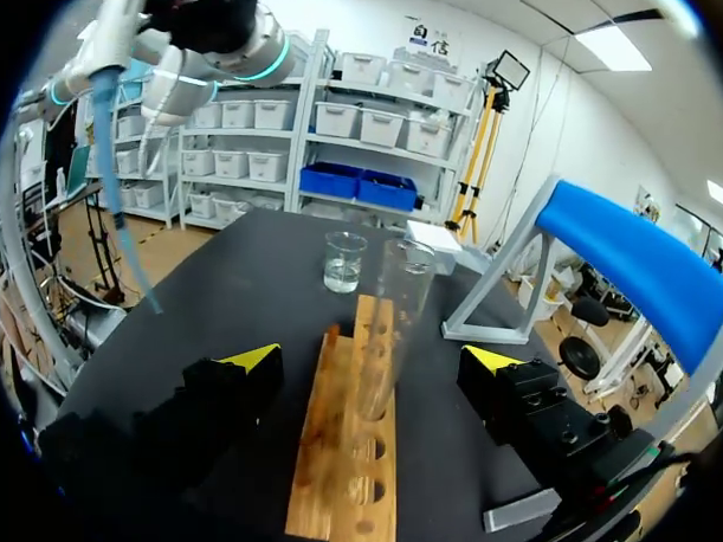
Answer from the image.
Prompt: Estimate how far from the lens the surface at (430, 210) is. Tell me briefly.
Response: 6.1 feet from the camera.

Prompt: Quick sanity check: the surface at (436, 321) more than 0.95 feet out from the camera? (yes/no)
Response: Yes

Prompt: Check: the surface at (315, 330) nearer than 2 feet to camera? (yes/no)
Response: Yes

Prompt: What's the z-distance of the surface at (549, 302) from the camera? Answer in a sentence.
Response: I'd estimate 5.3 feet.

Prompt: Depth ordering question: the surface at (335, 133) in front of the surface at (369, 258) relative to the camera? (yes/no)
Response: No

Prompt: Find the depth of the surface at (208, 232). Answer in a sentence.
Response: The surface at (208, 232) sits about 6.7 feet away.

